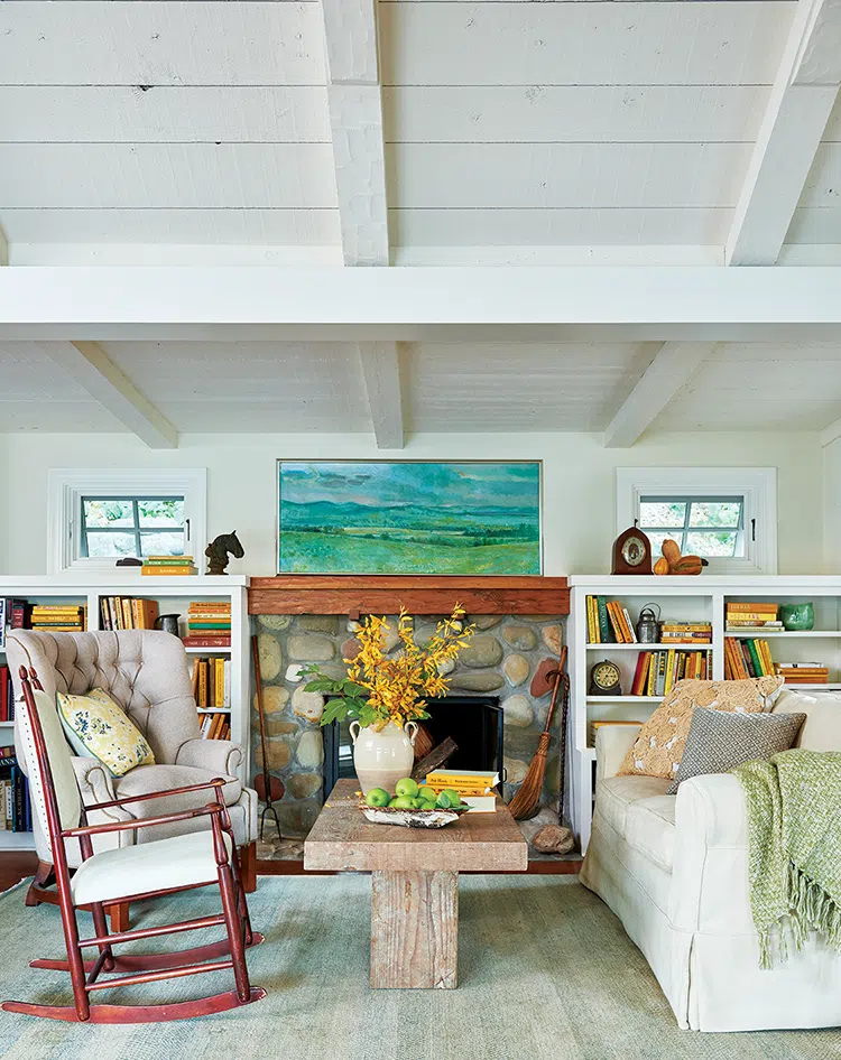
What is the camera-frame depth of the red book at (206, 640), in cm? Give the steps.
Edges: (182, 641), (231, 639)
True size parallel to the image plane ~ 25.3 cm
Size in pixels = sqrt((231 - 182)**2 + (641 - 639)**2) = 49 px
Focal length ~ 1040 px
Depth = focal length * true size / size in pixels = 1040 * 25.3 / 49 = 537.0 cm
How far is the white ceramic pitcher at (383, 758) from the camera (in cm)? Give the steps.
Edges: (388, 721), (388, 793)
True size parallel to the image plane ~ 24.8 cm
Size in pixels = 793 - 721 = 72 px
Depth = focal length * true size / size in pixels = 1040 * 24.8 / 72 = 358.2 cm
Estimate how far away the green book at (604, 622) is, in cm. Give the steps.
Edges: (600, 596), (607, 643)
True size parallel to the image plane ~ 24.9 cm
Size in pixels = sqrt((607 - 600)**2 + (643 - 596)**2) = 48 px
Depth = focal length * true size / size in pixels = 1040 * 24.9 / 48 = 539.5 cm
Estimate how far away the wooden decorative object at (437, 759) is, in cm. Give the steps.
Edges: (412, 778), (455, 742)
True size parallel to the image plane ~ 28.0 cm
Size in pixels = sqrt((455 - 412)**2 + (778 - 742)**2) = 56 px
Depth = focal length * true size / size in pixels = 1040 * 28.0 / 56 = 520.0 cm
